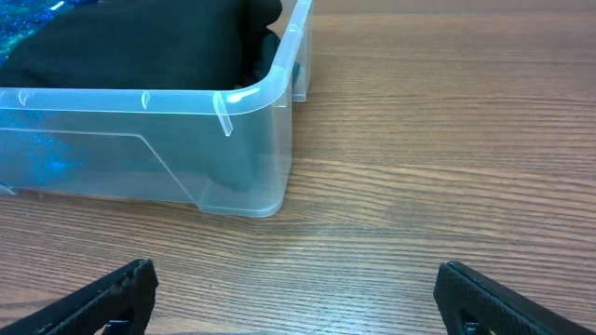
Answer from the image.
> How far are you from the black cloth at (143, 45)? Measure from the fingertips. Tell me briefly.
Straight-line range from the fingertips to the black cloth at (143, 45): 191 millimeters.
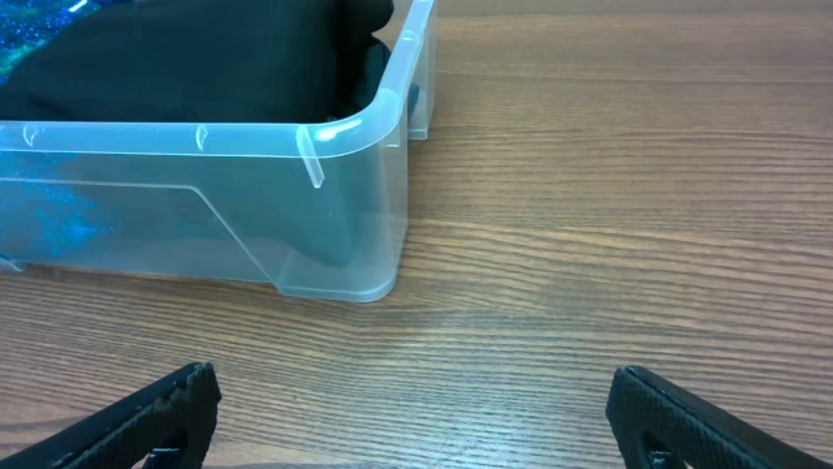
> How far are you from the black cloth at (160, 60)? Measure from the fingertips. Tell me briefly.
Straight-line range from the fingertips to the black cloth at (160, 60): 202 millimeters.
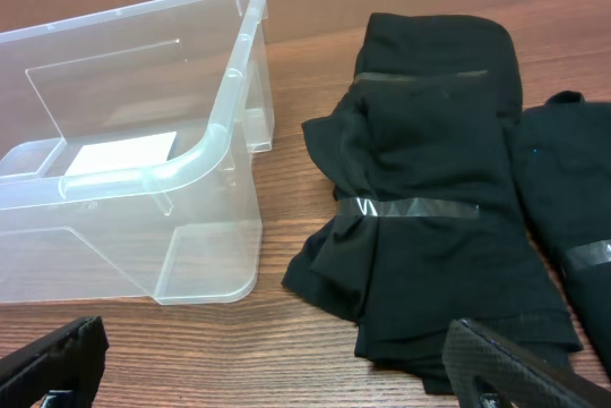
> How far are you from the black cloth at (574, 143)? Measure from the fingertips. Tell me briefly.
Straight-line range from the fingertips to the black cloth at (574, 143): 258 millimeters.
